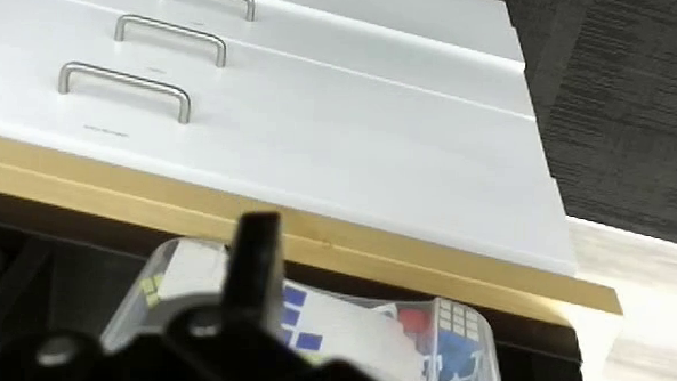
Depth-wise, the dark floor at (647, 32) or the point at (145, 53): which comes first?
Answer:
the point at (145, 53)
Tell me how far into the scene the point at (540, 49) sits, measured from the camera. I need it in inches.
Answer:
59 in
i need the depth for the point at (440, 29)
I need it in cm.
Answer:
112 cm
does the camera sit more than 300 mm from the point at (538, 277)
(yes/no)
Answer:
yes
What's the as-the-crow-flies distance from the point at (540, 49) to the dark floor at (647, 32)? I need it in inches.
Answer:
7 in
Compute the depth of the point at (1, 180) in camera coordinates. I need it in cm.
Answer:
61 cm
